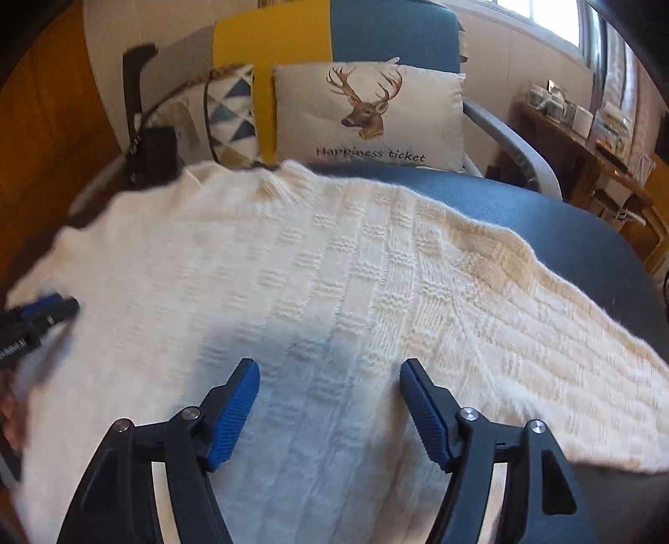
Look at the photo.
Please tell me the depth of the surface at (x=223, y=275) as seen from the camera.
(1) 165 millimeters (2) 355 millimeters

1

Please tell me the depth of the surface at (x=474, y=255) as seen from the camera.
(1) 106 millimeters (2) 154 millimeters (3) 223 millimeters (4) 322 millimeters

2

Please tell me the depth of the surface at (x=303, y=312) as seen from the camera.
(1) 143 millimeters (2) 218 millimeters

1

